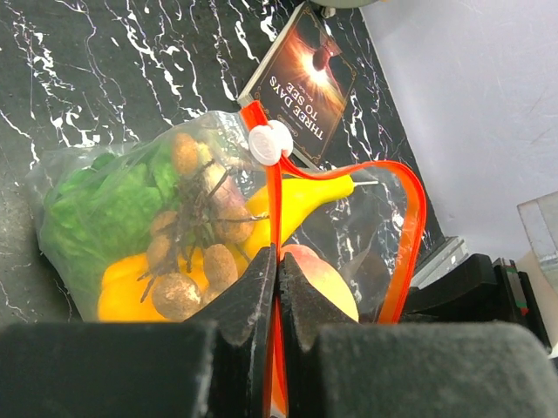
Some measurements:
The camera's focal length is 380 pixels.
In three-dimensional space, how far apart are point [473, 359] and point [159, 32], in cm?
46.2 centimeters
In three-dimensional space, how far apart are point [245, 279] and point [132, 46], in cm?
37.2 centimeters
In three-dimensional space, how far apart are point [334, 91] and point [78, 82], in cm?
35.1 centimeters
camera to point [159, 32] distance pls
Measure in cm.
41.7 centimeters
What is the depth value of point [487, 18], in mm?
574 millimeters
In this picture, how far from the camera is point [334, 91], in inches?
22.4 inches
